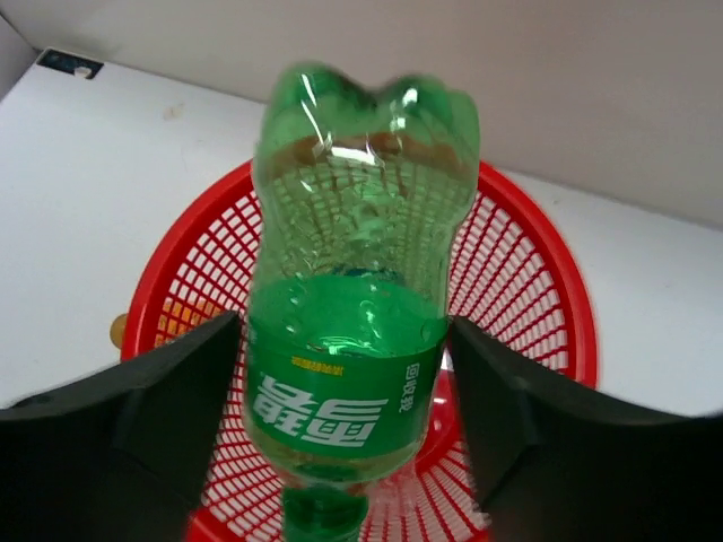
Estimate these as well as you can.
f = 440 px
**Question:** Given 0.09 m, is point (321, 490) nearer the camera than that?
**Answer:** no

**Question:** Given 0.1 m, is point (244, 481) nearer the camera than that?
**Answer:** no

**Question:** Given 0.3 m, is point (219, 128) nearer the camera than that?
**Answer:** no

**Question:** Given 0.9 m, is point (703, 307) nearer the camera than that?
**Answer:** yes

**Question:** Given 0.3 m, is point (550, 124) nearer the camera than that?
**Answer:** no

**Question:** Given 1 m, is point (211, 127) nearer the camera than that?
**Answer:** yes

